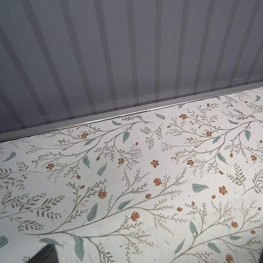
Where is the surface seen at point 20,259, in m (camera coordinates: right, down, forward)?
(-0.167, 0.184, 0.335)

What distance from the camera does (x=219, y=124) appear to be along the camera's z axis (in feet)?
1.549

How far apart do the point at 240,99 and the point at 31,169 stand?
1.702 feet

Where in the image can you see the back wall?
(118, 33)

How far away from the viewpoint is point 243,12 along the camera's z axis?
43.2cm

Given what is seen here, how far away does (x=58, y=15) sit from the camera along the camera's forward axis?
1.251 ft

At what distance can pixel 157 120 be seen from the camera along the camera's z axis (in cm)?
49.3

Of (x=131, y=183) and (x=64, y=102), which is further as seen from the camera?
(x=64, y=102)

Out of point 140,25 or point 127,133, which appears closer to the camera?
point 140,25

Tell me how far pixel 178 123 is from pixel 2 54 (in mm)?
370

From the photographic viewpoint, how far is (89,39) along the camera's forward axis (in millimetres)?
418

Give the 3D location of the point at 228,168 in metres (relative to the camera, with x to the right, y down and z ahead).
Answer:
(0.198, 0.071, 0.397)

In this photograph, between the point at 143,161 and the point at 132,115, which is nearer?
the point at 143,161

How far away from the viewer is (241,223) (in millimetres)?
330

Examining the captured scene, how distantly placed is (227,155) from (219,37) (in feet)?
0.850

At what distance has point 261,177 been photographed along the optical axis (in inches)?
14.87

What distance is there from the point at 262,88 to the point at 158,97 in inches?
11.60

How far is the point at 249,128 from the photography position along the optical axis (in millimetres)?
456
